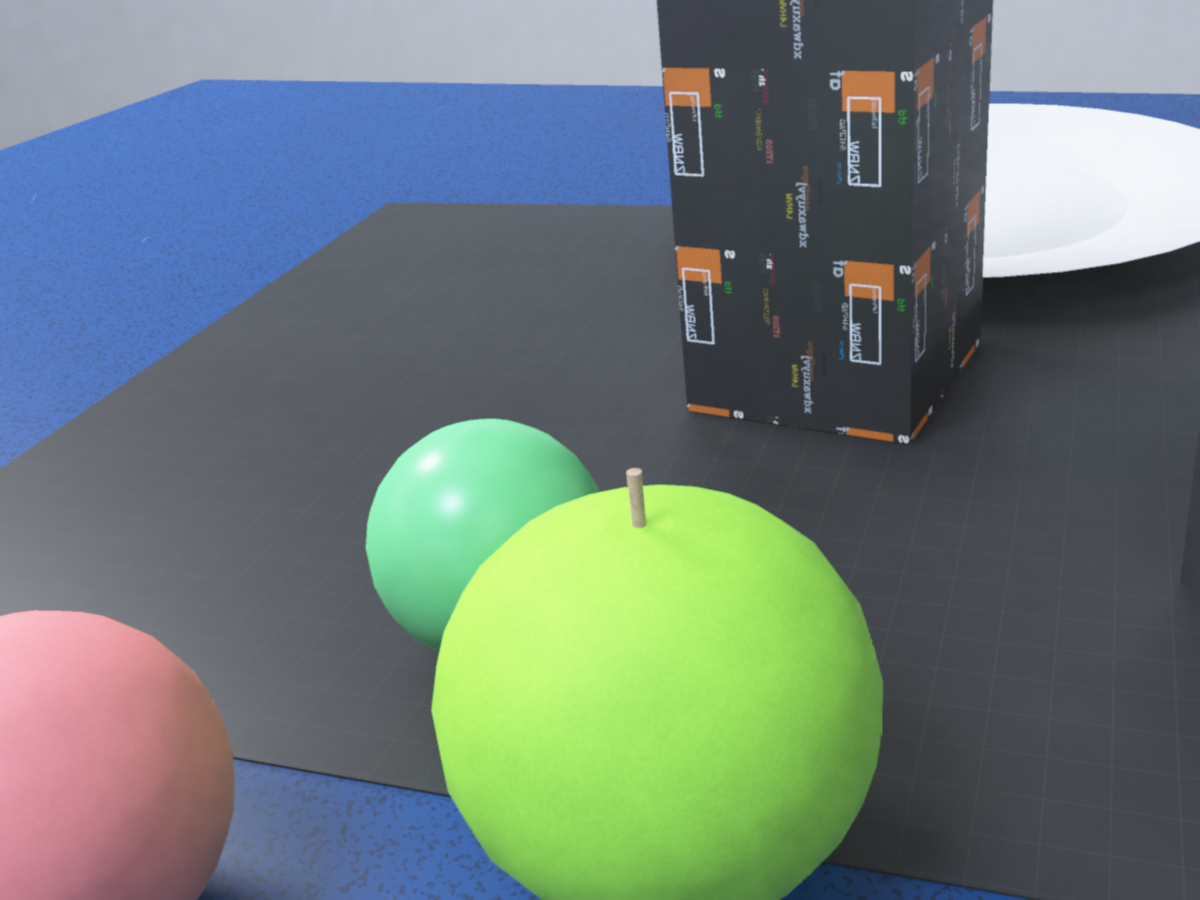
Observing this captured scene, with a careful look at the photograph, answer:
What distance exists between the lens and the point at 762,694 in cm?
20.5

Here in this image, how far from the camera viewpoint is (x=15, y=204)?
738mm

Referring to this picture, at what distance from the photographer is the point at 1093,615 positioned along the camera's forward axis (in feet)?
1.021

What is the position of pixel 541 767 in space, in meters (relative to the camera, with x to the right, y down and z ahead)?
(-0.009, 0.049, 0.206)

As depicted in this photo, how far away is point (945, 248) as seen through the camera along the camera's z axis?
0.393 meters

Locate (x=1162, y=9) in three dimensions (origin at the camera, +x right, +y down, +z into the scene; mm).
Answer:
(1123, -879, 2656)

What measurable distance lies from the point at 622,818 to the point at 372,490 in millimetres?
215

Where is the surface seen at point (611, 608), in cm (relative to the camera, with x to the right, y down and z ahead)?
(0.2, 2.5, 20.9)

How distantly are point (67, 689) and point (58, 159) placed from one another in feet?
2.257

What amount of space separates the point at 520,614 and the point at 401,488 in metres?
0.087

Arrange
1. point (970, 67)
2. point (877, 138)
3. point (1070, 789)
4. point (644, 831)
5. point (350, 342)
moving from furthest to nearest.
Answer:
point (350, 342), point (970, 67), point (877, 138), point (1070, 789), point (644, 831)

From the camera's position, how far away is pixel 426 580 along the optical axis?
0.288m

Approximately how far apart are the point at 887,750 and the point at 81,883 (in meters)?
0.157

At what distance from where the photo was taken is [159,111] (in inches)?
36.23

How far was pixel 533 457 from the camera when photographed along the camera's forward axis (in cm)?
29.6

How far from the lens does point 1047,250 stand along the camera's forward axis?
0.509 meters

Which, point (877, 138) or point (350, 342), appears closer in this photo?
point (877, 138)

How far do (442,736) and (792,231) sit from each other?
8.09 inches

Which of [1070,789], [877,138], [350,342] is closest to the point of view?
[1070,789]

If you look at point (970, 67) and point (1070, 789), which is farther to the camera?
point (970, 67)

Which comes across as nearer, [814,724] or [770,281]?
[814,724]

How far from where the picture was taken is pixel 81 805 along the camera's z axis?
213 mm
